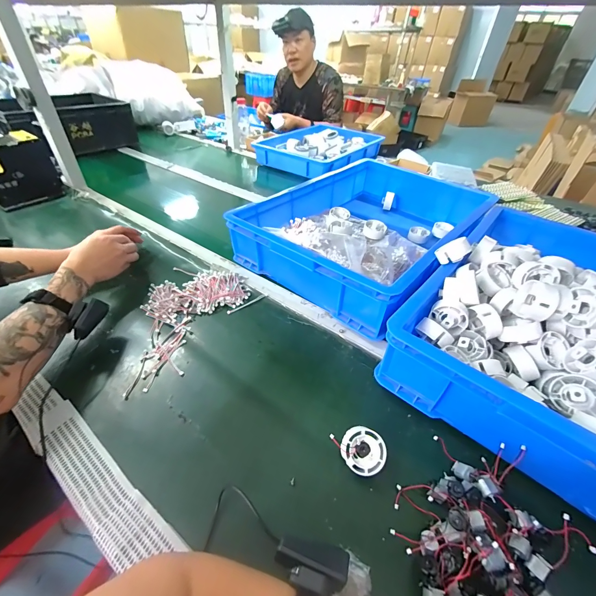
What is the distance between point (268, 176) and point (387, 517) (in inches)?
49.13

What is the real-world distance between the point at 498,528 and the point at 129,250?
2.436ft

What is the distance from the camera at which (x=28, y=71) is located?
0.767 m

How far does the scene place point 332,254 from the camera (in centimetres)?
56.1

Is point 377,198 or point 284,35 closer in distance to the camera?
point 377,198

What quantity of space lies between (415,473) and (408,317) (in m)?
0.204

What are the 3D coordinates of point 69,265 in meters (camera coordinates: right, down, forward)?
(-0.411, -0.058, 0.527)

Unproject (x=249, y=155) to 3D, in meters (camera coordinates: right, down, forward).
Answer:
(-0.239, -0.707, 1.456)

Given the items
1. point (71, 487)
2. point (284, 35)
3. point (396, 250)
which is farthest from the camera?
point (284, 35)

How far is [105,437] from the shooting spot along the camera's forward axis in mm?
416

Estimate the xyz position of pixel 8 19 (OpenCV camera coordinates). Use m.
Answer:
(-0.703, -0.677, 0.713)

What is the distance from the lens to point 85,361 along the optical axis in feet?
1.656

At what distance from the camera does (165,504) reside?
35.9 cm

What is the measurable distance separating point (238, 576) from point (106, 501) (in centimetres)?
20.1

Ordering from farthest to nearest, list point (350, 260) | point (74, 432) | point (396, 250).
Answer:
point (396, 250)
point (350, 260)
point (74, 432)

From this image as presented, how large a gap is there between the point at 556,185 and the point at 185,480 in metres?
2.410

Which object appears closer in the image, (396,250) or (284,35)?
(396,250)

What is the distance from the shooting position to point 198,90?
2161mm

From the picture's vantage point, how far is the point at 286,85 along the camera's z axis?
181.9cm

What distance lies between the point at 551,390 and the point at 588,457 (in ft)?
0.437

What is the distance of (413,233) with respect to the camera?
32.67 inches

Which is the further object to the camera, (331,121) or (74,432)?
(331,121)

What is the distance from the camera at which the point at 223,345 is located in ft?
1.756
